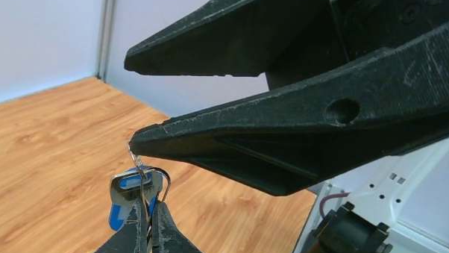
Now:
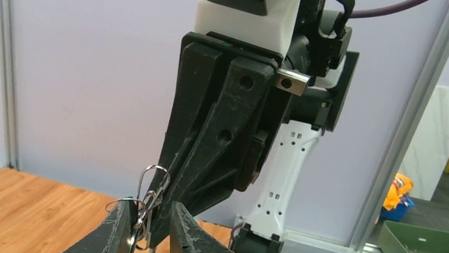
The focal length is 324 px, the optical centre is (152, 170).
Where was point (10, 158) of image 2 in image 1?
[99, 68]
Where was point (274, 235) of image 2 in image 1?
[382, 224]
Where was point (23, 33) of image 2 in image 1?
out of view
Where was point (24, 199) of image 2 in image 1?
[107, 113]
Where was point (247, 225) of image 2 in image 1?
[350, 205]
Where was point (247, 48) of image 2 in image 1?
moved
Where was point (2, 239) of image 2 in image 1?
[81, 149]
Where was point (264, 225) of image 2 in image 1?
[372, 210]
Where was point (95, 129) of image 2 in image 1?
hidden
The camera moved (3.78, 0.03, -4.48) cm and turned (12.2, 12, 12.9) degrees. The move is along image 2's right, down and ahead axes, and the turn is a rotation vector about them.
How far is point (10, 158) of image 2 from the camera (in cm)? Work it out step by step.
Same point in image 1: (99, 68)
Lens distortion: small
Without the rotation = (99, 68) rotated by (-12.2, -12, -12.9) degrees = (15, 158)
Parallax in x = 15 − 10 = 5 px, too small to triangulate
Depth ≈ 104.5 cm
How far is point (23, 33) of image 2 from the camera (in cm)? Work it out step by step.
Same point in image 1: out of view, so can't triangulate
Depth ≈ 90.0 cm
